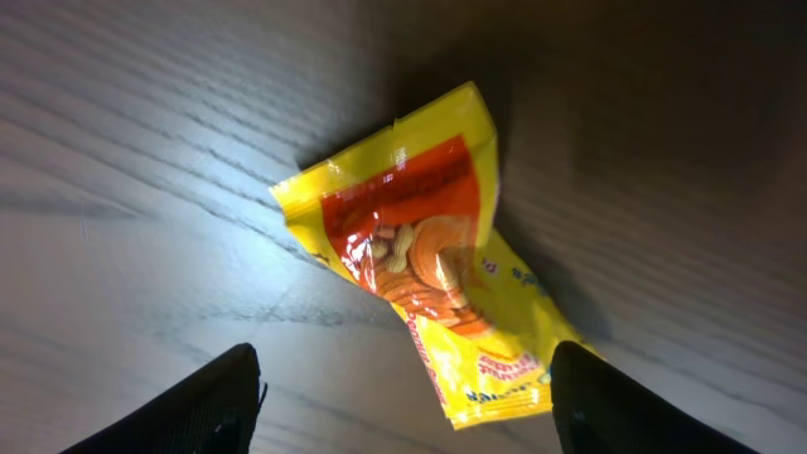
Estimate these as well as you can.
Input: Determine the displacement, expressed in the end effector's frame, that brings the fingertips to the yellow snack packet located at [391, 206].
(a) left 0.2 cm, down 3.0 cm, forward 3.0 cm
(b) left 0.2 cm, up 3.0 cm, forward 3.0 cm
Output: b
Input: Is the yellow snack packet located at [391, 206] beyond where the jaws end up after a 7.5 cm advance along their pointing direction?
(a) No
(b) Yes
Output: a
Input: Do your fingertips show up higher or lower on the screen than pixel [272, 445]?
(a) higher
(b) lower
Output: a
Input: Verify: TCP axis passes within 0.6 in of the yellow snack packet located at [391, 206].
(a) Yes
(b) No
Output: b
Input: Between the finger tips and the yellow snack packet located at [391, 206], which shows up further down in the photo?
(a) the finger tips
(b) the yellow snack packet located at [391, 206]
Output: a
